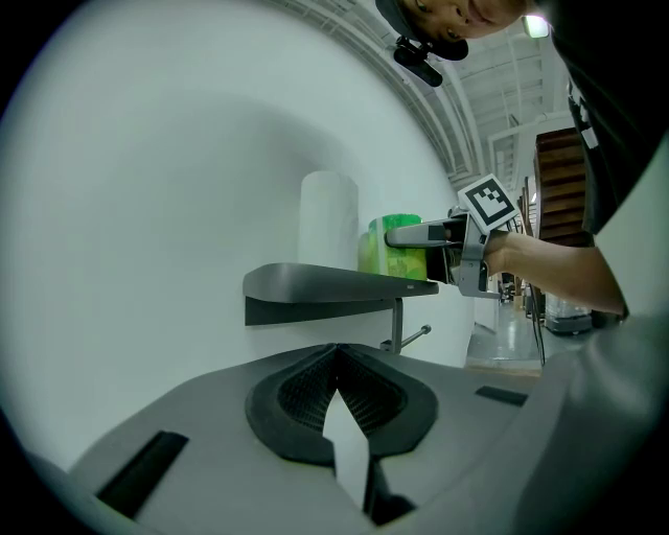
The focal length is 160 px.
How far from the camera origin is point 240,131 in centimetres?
15.0

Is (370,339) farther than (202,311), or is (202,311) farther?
(370,339)

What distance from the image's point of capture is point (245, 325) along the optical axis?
14.3 cm

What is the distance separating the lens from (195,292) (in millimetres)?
117

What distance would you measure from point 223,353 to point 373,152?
1.657 ft

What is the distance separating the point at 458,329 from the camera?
906 millimetres

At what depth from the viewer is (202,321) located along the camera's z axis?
0.117 metres

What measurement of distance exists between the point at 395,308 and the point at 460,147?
230.0cm

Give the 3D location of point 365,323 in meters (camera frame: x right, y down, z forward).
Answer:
(0.051, 0.098, 0.259)

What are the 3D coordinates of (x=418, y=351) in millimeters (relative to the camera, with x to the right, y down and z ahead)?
(248, 255, 406)

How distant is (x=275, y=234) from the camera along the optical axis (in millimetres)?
176

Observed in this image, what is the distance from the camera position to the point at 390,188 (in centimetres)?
38.5

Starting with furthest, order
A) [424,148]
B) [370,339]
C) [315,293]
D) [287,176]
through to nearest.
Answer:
[424,148] > [370,339] > [287,176] > [315,293]

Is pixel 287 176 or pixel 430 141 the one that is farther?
pixel 430 141

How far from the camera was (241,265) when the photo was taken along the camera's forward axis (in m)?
0.148

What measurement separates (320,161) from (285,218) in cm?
13.0

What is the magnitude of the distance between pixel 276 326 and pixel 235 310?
48 mm

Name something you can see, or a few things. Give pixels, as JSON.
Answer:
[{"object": "holder rod", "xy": [411, 339]}]
